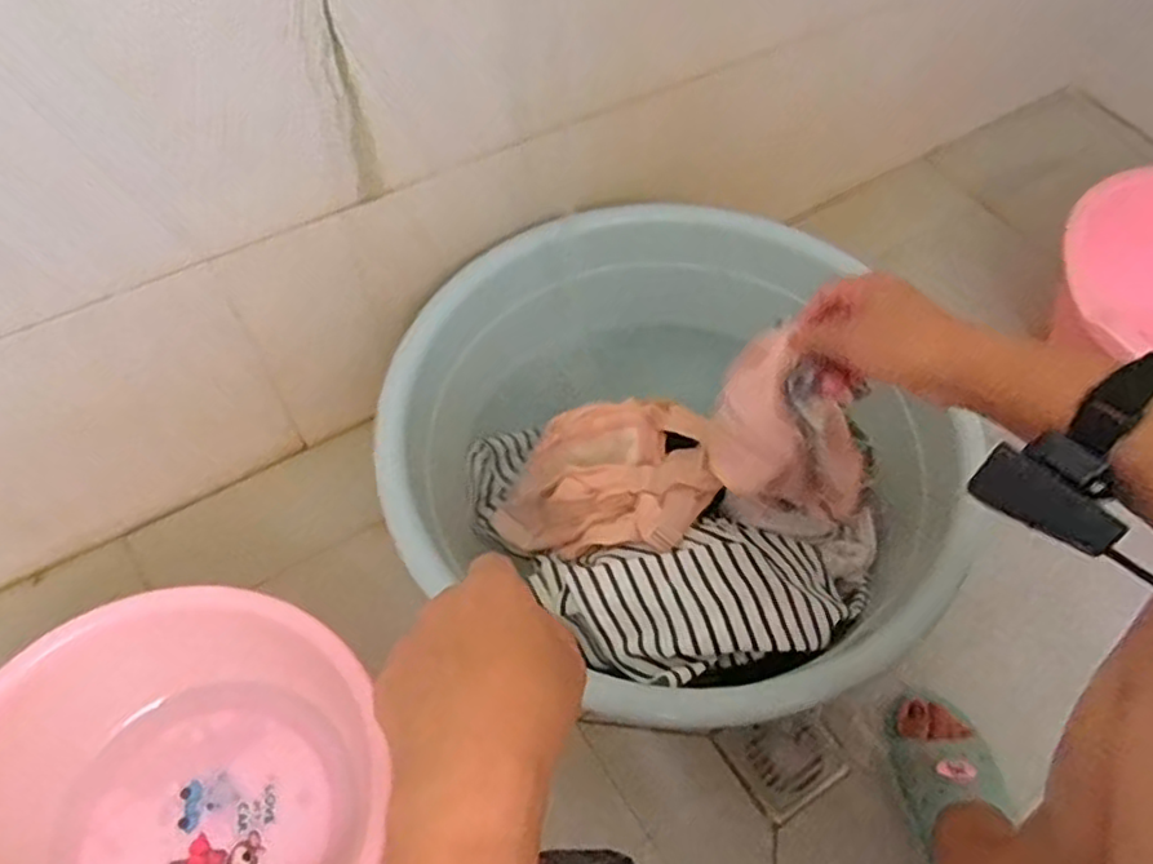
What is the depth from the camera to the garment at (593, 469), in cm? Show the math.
Opposite edges: (495, 507), (724, 485)
True span across the line of sight ≈ 23.3 cm
Apparent span = √((724 − 495)² + (507 − 485)²) = 230 px
Focal length ≈ 810 px
Depth = focal length × true span ÷ apparent span = 810 × 23.3 ÷ 230 = 82.1 cm
